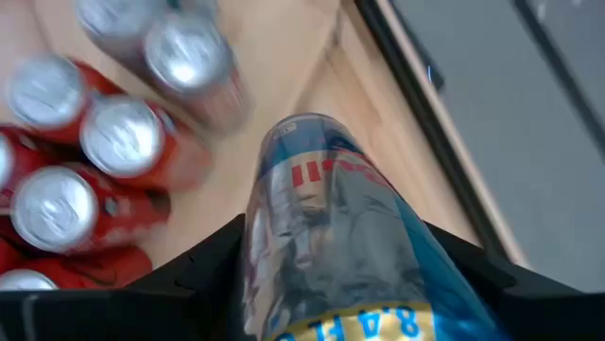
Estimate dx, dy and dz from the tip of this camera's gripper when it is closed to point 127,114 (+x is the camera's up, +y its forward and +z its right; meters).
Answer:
(0.060, 0.107, -0.133)

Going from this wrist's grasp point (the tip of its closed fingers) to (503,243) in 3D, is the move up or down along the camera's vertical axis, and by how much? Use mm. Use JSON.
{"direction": "down", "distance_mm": 66}

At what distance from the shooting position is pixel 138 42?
22.9cm

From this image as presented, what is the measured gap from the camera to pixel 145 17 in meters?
0.224

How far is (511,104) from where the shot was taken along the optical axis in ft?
4.093

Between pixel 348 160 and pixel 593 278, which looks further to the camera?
pixel 593 278

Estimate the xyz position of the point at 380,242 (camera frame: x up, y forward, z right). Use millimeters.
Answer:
(-15, 65, 17)

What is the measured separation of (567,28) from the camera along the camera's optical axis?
4.215 feet

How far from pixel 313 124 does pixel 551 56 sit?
1623 mm

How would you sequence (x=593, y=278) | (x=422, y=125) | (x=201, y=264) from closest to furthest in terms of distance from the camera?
1. (x=201, y=264)
2. (x=422, y=125)
3. (x=593, y=278)

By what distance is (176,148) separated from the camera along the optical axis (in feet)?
0.740

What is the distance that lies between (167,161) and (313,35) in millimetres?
228

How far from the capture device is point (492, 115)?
1243 mm

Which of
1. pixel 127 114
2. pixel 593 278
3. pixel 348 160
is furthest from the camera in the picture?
pixel 593 278

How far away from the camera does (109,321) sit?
0.118 ft

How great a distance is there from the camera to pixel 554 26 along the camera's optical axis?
4.224 ft

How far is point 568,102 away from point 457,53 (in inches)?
19.49

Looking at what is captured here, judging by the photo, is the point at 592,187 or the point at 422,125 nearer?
the point at 422,125

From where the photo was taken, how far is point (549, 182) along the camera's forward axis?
1208mm

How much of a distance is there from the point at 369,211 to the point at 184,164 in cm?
20.8

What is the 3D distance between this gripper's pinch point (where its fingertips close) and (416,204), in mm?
295

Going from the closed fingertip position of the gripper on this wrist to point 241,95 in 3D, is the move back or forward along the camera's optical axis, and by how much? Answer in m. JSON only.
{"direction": "forward", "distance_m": 0.170}

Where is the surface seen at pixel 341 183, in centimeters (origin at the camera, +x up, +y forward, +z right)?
(-0.3, 8.1, 1.1)

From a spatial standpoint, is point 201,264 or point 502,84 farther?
point 502,84

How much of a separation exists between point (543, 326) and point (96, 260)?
11.24 inches

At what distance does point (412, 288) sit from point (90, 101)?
25.1cm

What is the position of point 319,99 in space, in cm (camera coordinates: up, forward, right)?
(9.2, 38.8, 2.5)
